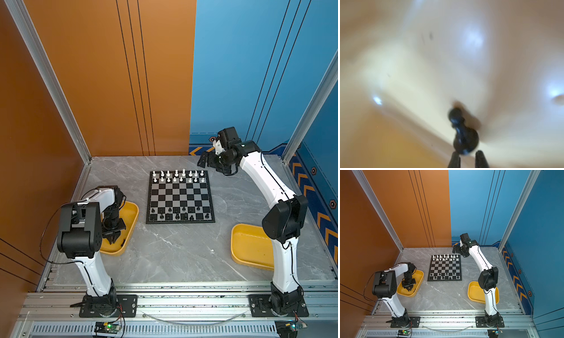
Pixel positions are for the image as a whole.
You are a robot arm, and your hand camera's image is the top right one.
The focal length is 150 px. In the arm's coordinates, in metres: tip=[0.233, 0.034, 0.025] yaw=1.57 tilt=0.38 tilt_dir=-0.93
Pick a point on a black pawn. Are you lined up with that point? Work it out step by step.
Black pawn: pixel (465, 140)
Where the gripper would land: (469, 150)
Gap right in the image ≈ -0.003 m
Gap up in the image ≈ 0.007 m
Image right, in the arm's axes = (cos(yaw), sin(yaw)) = (cos(1.57), sin(1.57)) = (0.001, 1.000)
Image up, in the arm's axes = (-sin(yaw), cos(yaw)) = (-1.000, 0.001)
Move = gap right · image right + gap up · image up = -0.003 · (0.001, 1.000) + 0.007 · (-1.000, 0.001) = (-0.007, -0.003) m
Goal = tip + move = (0.233, 0.034) + (-0.007, -0.003) = (0.226, 0.031) m
Length of the move = √((-0.007)² + (-0.003)²) = 0.008 m
Lined up (within 0.02 m)? 0.008 < 0.02, so yes
